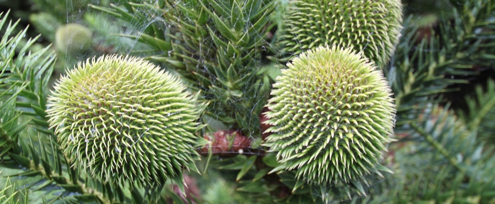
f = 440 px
the spiky cone near (125, 121) est. width ... 13.5cm
